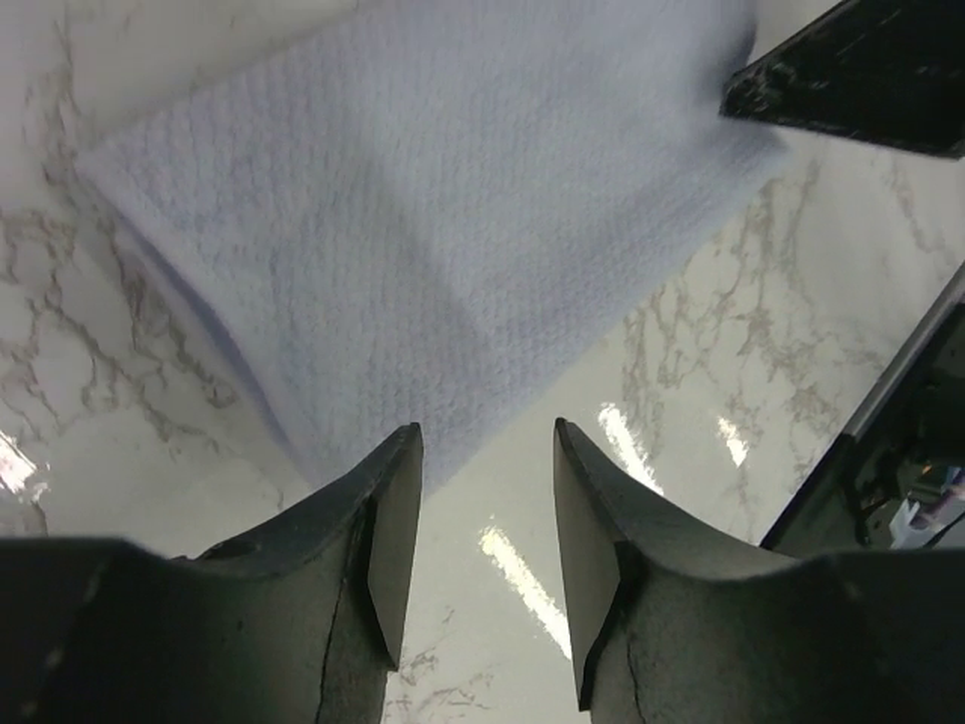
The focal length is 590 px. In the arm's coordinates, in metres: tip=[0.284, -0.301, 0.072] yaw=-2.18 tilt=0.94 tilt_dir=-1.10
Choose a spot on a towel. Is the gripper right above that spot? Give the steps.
Towel: at (407, 214)
Spot straight below the gripper: (415, 415)
Error right in the image: about -0.002 m
Error up in the image: about 0.061 m
Image right, in the arm's axes = (cos(yaw), sin(yaw)) = (cos(-2.18), sin(-2.18)) = (-0.572, -0.820)
Image up, in the arm's axes = (-sin(yaw), cos(yaw)) = (0.820, -0.572)
Move = error right * image right + error up * image up = -0.002 * (-0.572, -0.820) + 0.061 * (0.820, -0.572) = (0.051, -0.033) m
Target = tip + move = (0.284, -0.301) + (0.051, -0.033) = (0.335, -0.334) m
Length of the move = sqrt(0.051^2 + (-0.033)^2) = 0.061 m
Lined up (within 0.02 m)? 0.061 >= 0.02, so no
